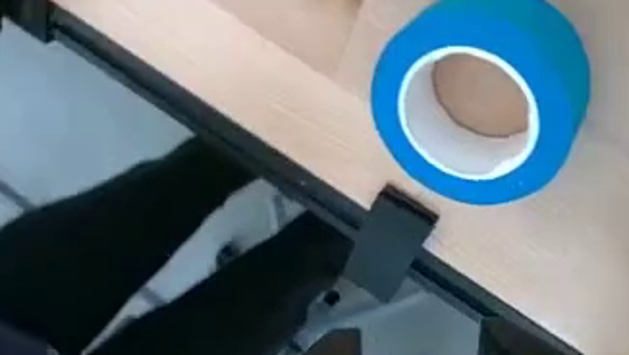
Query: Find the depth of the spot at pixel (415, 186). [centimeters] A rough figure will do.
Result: 24 cm.
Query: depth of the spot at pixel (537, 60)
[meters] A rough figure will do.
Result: 0.17 m.
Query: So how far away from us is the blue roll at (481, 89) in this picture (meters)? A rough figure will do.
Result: 0.21 m.
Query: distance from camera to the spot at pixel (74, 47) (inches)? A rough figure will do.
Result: 12 in.
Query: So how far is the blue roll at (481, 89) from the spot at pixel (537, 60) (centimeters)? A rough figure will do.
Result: 4 cm.
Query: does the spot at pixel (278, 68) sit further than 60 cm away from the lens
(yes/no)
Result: No.
